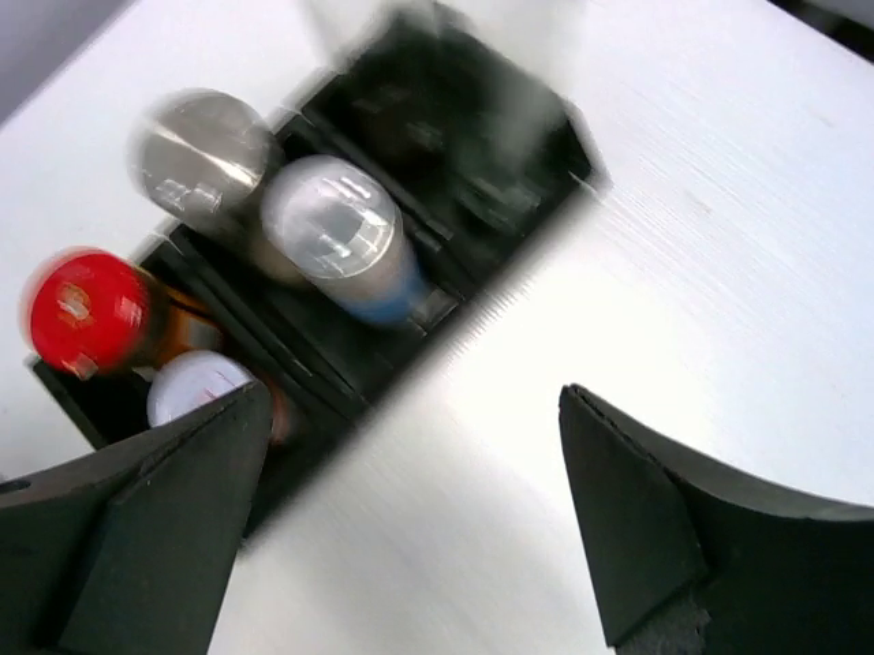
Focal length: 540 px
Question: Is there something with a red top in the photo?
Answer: Yes, one of the containers has a red top.

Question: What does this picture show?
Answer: A blurry view past two dark gripper fingers shows a black divided tray holding several capped containers on a white surface.

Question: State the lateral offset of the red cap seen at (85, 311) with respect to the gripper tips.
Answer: Left by 17.3 cm

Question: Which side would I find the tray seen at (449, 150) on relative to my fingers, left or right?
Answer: Right

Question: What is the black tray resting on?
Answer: A white surface.

